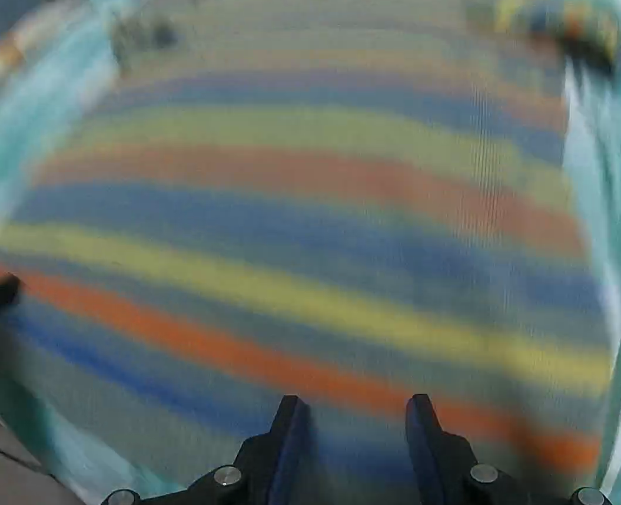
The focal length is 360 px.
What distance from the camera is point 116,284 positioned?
5.66 inches

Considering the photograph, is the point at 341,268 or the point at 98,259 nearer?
the point at 341,268

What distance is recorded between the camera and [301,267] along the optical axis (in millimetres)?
129

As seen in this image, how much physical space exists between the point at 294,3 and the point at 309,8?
0.081 ft

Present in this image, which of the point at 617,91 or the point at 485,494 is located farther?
the point at 617,91

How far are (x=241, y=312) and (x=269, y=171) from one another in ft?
0.21

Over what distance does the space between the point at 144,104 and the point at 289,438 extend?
219 mm

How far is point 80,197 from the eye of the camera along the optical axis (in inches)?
6.97

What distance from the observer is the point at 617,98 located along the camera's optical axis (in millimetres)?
160

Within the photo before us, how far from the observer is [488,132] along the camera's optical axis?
145 mm

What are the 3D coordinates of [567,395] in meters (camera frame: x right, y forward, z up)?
(0.086, 0.092, -0.045)

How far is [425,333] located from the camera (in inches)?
4.35

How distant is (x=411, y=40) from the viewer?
19.2 centimetres

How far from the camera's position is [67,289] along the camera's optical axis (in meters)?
0.15

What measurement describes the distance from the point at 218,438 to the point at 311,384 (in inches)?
1.51

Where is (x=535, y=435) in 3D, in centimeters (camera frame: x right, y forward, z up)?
(7.2, 8.9, -5.7)

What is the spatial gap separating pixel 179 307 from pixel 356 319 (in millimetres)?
68

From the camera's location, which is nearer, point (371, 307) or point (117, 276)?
point (371, 307)

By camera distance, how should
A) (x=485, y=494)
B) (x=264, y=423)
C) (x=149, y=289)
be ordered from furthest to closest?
(x=149, y=289)
(x=264, y=423)
(x=485, y=494)

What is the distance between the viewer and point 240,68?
20.2cm

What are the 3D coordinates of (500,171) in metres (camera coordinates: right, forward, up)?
(0.078, 0.134, 0.037)

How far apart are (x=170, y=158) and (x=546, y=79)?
0.707 feet

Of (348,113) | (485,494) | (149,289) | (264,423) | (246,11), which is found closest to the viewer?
(485,494)
